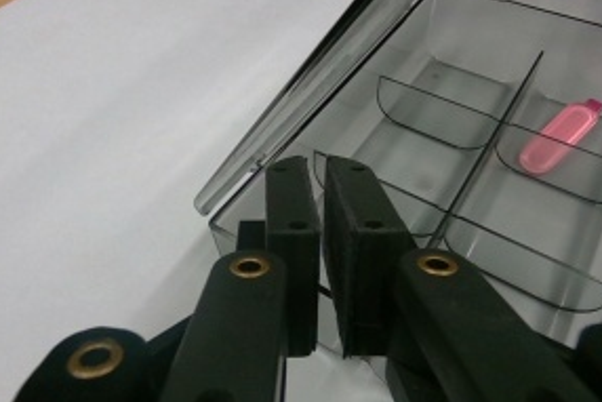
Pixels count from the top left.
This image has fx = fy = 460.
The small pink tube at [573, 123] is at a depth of 21.3 centimeters.
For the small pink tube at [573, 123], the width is 1.5 centimeters.
